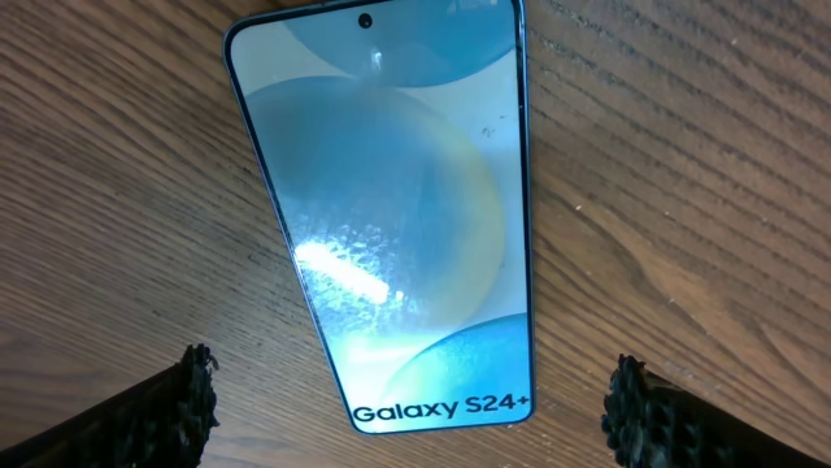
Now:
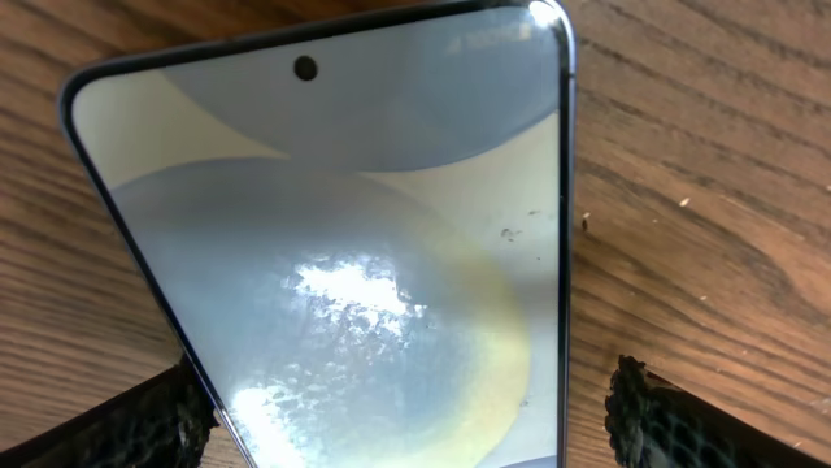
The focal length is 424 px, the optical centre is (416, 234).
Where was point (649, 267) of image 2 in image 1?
[554, 246]
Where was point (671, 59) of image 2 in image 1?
[575, 121]
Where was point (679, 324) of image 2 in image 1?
[572, 289]
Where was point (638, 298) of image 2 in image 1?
[546, 265]
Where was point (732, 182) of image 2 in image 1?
[608, 200]
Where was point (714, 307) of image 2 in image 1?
[595, 281]
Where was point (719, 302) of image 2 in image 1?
[598, 278]
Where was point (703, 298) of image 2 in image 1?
[588, 273]
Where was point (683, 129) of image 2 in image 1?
[580, 162]
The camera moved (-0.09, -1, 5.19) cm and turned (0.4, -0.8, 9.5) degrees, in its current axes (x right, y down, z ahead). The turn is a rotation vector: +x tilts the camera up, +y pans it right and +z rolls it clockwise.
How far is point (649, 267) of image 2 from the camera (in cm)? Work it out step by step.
Match in image 1: (554, 246)
Lens distortion: small
With the camera's turn undone = (554, 246) rotated by (-0.4, 0.8, -9.5) degrees = (561, 225)
Shift in x = 561 − 649 = -88 px
Pixels from centre = 561 − 416 = 145 px
Depth = (focal length × move right − pixels from centre × move ahead) ÷ shift = (424 × (-0.09) − 145 × 5.19) ÷ (-88) = (-38.16 − 752.55) ÷ (-88) = -790.71 ÷ (-88) = 9.0 cm
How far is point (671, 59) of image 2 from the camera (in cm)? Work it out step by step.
Match in image 1: (575, 121)
Lens distortion: small
With the camera's turn undone = (575, 121) rotated by (-0.4, 0.8, -9.5) degrees = (561, 98)
Shift in x = 561 − 671 = -110 px
Pixels from centre = 561 − 416 = 145 px
Depth = (focal length × move right − pixels from centre × move ahead) ÷ shift = (424 × (-0.09) − 145 × 5.19) ÷ (-110) = (-38.16 − 752.55) ÷ (-110) = -790.71 ÷ (-110) = 7.2 cm
